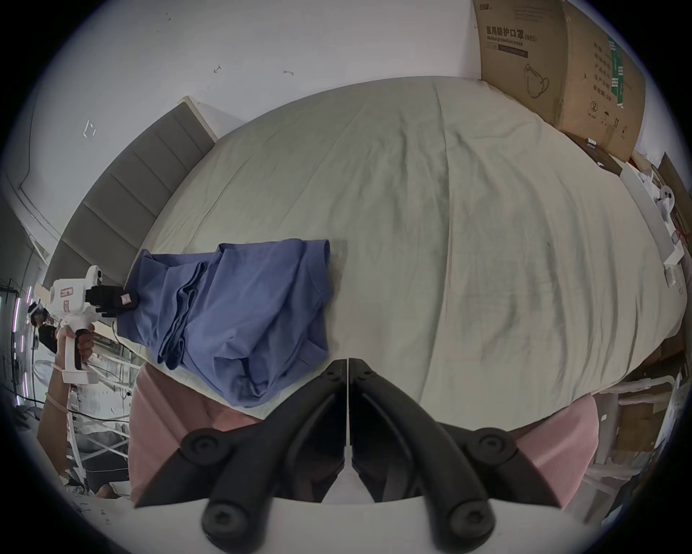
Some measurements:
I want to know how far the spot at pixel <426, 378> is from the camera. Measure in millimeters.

It's about 151mm away.

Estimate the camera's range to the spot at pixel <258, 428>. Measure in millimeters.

Close to 49mm.

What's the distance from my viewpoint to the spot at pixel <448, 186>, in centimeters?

About 23.4cm.

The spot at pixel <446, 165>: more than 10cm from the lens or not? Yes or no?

yes

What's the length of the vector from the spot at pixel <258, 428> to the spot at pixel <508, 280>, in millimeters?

Roughly 226mm in a straight line.

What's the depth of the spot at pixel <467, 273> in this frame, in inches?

It's 7.1in away.

